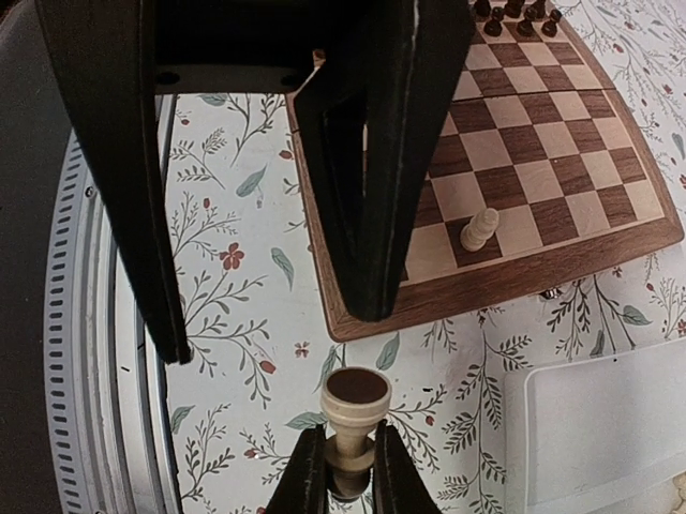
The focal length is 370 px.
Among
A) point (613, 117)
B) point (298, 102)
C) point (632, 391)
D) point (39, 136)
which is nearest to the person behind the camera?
point (298, 102)

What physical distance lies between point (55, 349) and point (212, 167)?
8.17 inches

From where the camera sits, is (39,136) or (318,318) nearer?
(318,318)

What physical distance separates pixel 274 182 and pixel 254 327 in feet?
0.342

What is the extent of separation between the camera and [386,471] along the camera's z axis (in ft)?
0.225

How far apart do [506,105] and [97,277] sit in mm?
346

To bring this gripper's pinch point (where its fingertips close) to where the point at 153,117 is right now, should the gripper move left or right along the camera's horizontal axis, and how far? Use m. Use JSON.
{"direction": "left", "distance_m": 0.032}

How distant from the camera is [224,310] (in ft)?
0.778

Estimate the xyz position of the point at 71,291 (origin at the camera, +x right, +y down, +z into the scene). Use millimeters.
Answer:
(-229, 32, 247)

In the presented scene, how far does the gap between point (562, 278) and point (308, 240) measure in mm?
170

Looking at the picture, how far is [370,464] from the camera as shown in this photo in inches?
2.83

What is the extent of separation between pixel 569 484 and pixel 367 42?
0.920 feet

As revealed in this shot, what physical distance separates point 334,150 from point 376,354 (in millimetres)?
152

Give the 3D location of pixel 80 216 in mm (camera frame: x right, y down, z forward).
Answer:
(-234, -33, 265)

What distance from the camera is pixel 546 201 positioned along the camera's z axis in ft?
0.713

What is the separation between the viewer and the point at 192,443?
0.698 ft

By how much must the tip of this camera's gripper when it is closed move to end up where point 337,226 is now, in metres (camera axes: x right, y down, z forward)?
(-0.003, -0.060, 0.006)

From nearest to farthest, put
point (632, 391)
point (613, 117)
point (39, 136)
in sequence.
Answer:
point (632, 391)
point (613, 117)
point (39, 136)

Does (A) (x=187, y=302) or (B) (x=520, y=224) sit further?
(A) (x=187, y=302)

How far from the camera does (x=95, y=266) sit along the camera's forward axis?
25.1 cm

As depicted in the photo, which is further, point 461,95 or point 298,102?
point 461,95

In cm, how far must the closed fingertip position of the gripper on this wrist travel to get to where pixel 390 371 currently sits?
13.1

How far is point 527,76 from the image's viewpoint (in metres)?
0.246

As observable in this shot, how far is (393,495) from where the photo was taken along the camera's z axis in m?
0.060

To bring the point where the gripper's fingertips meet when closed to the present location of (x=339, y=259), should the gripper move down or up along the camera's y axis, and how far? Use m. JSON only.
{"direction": "up", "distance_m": 0.051}

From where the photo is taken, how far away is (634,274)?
0.223 meters

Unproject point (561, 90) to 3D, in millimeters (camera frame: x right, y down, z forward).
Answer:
(176, -133, 241)
